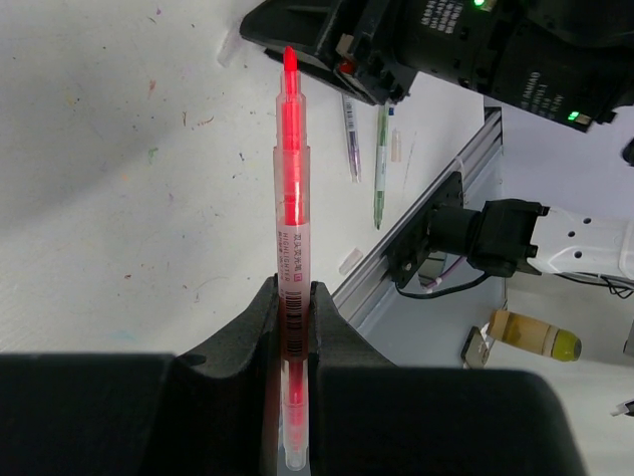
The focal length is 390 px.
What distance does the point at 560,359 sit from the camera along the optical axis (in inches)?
32.04

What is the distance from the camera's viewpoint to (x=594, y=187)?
0.659 m

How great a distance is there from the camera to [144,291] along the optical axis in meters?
0.257

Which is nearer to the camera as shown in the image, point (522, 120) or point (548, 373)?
point (522, 120)

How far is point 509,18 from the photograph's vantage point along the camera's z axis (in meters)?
0.172

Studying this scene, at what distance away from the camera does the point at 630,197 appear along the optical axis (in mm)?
636

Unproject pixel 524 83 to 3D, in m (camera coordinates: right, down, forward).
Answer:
(0.095, -0.071, 0.179)

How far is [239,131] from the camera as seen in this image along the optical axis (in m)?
0.288

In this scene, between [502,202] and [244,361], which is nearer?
[244,361]

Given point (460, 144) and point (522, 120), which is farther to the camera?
point (522, 120)

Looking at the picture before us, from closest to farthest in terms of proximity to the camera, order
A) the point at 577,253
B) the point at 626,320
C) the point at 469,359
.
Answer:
1. the point at 577,253
2. the point at 469,359
3. the point at 626,320

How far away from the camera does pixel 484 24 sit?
0.177 m

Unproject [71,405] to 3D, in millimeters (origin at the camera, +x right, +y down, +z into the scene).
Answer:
(-20, 14, 32)

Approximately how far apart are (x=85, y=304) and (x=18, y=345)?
0.037 m

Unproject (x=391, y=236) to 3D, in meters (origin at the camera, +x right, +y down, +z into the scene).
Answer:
(0.092, -0.002, 0.483)

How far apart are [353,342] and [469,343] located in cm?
78.9

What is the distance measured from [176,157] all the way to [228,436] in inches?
8.90

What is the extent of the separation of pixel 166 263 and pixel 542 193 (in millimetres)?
701

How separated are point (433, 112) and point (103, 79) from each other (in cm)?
40.3

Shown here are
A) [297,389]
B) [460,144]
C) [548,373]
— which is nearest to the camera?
[297,389]

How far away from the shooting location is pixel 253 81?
0.289 m

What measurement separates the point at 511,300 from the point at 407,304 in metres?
0.594

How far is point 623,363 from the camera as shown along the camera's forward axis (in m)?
0.898
